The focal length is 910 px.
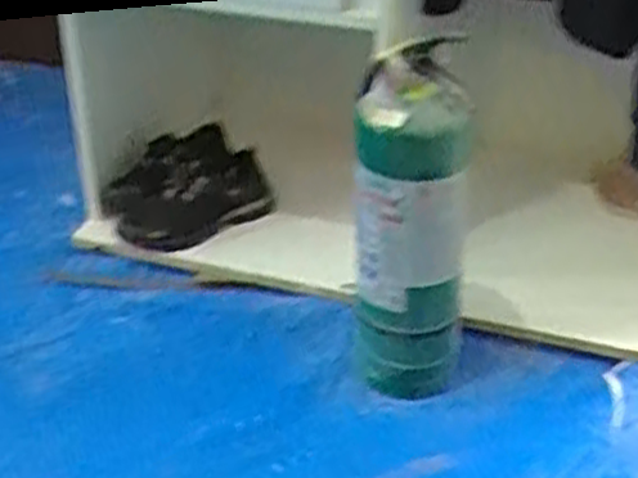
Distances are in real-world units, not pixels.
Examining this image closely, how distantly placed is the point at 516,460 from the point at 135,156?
716 millimetres

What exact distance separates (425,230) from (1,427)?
0.615 meters

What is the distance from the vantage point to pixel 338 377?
49.79 inches

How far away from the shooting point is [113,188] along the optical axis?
4.742 feet

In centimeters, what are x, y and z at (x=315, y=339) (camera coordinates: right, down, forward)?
(-0.5, 14.4, 130.4)

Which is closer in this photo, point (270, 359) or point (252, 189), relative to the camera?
point (270, 359)

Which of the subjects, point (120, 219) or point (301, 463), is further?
point (120, 219)

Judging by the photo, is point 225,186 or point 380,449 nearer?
point 380,449

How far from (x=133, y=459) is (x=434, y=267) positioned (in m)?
0.479

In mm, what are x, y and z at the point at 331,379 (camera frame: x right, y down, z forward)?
(17, 195, 1266)

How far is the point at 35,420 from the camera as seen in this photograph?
47.94 inches

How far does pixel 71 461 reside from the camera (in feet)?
3.905

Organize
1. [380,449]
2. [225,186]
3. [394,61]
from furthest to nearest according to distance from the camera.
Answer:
[225,186], [380,449], [394,61]

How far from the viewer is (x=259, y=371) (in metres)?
1.285

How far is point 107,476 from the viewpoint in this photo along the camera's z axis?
3.895ft

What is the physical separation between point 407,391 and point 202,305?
0.381 meters

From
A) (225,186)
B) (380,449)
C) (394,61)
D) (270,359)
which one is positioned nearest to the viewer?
(394,61)

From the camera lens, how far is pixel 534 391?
124.3cm

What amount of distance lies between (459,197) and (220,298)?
1.741ft

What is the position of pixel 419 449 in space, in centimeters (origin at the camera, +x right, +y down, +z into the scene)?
(13.0, 27.0, 117.0)

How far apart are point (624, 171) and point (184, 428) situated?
0.830 meters

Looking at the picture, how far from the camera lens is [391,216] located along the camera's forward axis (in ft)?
3.420

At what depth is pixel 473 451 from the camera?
1160mm
